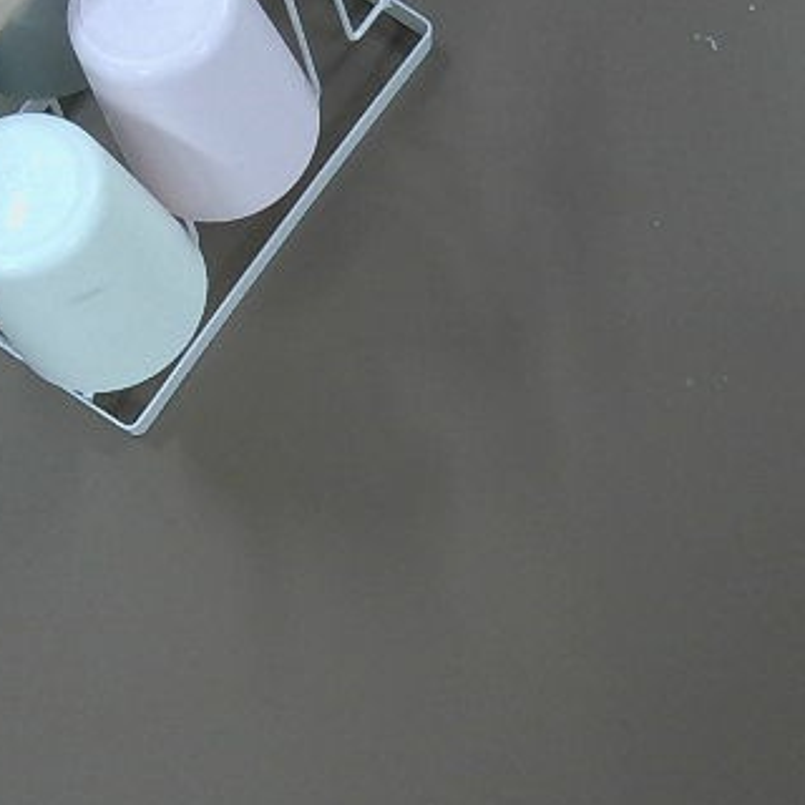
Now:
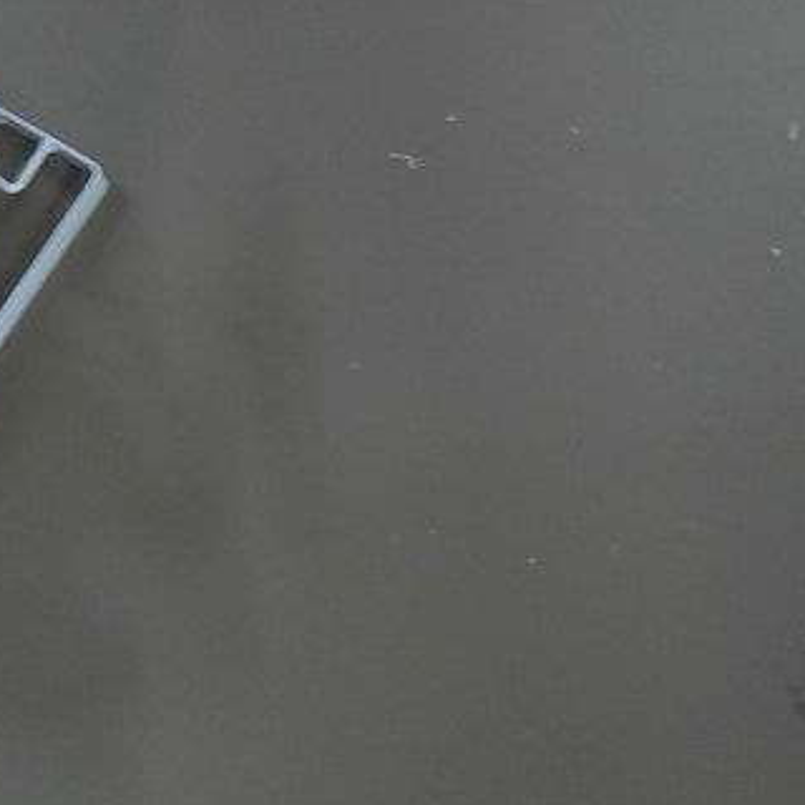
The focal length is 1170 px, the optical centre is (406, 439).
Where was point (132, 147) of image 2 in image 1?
[455, 10]
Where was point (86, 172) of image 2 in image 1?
[417, 29]
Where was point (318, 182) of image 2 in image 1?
[628, 56]
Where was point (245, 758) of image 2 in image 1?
[540, 569]
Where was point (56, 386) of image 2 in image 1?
[379, 220]
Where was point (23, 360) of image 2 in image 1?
[350, 196]
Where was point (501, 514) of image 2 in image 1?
[789, 368]
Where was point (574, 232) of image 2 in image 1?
out of view
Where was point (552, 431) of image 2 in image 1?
out of view
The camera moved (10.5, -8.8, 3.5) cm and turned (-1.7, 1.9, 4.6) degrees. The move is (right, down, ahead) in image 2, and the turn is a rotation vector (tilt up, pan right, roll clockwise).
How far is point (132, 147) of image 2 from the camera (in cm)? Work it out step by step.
Same point in image 1: (455, 10)
Lens distortion: small
Without the rotation = (455, 10) rotated by (1.7, -1.9, -4.6) degrees = (380, -31)
Parallax in x = 380 - 132 = 248 px
Pixels from centre = 380 - 406 = -26 px
Depth = (focal length * move right - pixels from centre * move ahead) / parallax = (1170 * 10.5 - (-26) * 3.5) / 248 = (12285 - (-91)) / 248 = 12376 / 248 = 49.9 cm
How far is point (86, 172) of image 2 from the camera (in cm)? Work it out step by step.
Same point in image 1: (417, 29)
Lens distortion: small
Without the rotation = (417, 29) rotated by (1.7, -1.9, -4.6) degrees = (343, -9)
Parallax in x = 343 - 86 = 257 px
Pixels from centre = 343 - 406 = -63 px
Depth = (focal length * move right - pixels from centre * move ahead) / parallax = (1170 * 10.5 - (-63) * 3.5) / 257 = (12285 - (-220.5)) / 257 = 12505.5 / 257 = 48.7 cm
